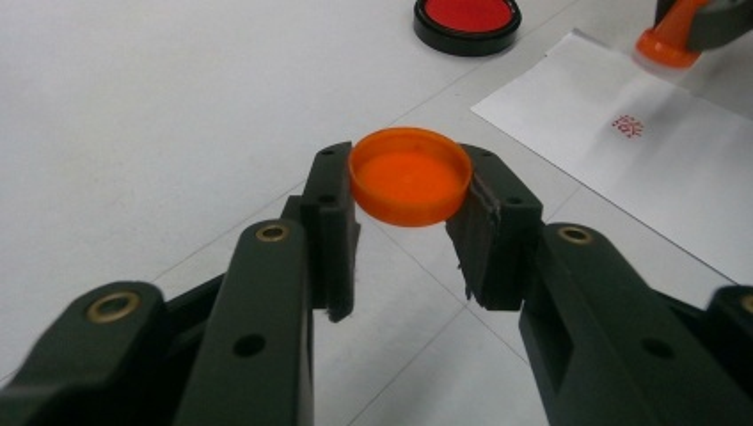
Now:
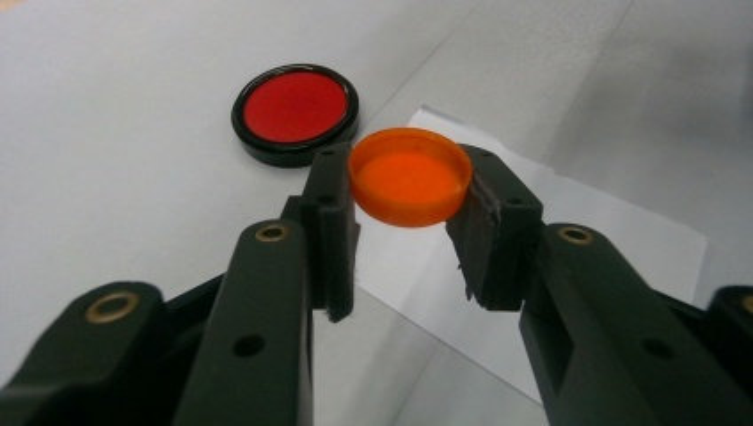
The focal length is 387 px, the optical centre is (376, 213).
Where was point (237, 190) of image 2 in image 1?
[412, 63]
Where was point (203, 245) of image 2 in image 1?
[386, 93]
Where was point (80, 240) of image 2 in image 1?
[290, 74]
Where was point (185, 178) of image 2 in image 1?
[370, 49]
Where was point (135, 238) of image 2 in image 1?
[332, 80]
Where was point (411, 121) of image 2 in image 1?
[560, 41]
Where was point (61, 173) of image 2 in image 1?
[271, 30]
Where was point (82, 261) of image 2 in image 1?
[292, 87]
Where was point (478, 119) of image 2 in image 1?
[620, 49]
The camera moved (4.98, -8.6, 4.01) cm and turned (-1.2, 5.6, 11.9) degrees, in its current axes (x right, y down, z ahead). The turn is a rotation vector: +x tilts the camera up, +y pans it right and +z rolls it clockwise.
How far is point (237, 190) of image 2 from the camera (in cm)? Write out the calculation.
Same point in image 1: (412, 63)
Lens distortion: small
With the camera's turn undone = (412, 63) rotated by (1.2, -5.6, -11.9) degrees = (342, 53)
Shift in y = 53 - 190 = -137 px
Pixels from centre = 53 - 213 = -160 px
Depth = (focal length * move down - pixels from centre * move ahead) / shift = (387 * (-8.6) - (-160) * 4.01) / (-137) = (-3328.2 - (-641.6)) / (-137) = -2686.6 / (-137) = 19.6 cm
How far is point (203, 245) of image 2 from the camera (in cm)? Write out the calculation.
Same point in image 1: (386, 93)
Lens distortion: small
With the camera's turn undone = (386, 93) rotated by (1.2, -5.6, -11.9) degrees = (322, 88)
Shift in y = 88 - 245 = -157 px
Pixels from centre = 88 - 213 = -125 px
Depth = (focal length * move down - pixels from centre * move ahead) / shift = (387 * (-8.6) - (-125) * 4.01) / (-157) = (-3328.2 - (-501.25)) / (-157) = -2826.95 / (-157) = 18.0 cm
